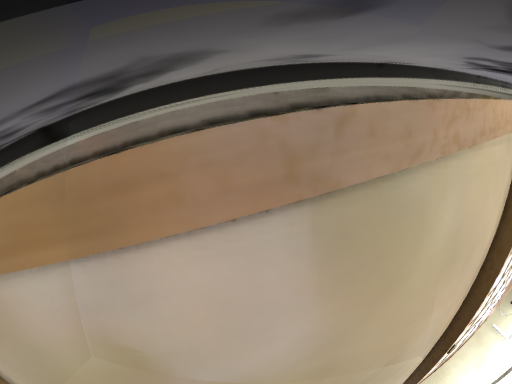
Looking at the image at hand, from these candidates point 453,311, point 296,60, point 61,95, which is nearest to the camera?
point 61,95

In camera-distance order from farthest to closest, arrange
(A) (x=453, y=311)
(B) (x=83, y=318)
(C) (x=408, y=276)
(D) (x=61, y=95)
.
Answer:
(A) (x=453, y=311), (C) (x=408, y=276), (B) (x=83, y=318), (D) (x=61, y=95)

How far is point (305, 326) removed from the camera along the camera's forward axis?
0.29m

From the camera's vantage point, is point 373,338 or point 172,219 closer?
point 172,219

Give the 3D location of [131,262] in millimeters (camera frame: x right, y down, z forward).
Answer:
(-109, 62, 187)

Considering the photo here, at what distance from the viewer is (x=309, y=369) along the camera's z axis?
1.204 feet

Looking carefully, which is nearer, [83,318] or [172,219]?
[172,219]

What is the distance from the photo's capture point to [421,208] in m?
0.27

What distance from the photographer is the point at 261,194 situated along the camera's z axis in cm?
18.2

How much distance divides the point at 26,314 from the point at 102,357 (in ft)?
0.38

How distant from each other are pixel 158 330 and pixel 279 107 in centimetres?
25.7

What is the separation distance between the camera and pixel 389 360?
21.04 inches

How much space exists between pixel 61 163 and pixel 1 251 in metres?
0.12

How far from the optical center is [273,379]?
1.135ft

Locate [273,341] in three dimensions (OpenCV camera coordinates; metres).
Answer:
(0.024, 0.204, 0.288)

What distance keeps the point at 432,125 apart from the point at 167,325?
1.189 ft

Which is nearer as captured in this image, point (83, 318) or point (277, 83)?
point (277, 83)

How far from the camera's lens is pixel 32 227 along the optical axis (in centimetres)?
13.6

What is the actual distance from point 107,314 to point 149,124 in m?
0.20

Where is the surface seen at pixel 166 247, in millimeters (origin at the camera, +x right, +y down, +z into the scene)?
(-75, 47, 192)

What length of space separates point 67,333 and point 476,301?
1081 millimetres

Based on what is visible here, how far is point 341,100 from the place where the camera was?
186 millimetres

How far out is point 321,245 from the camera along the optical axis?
23.9 centimetres
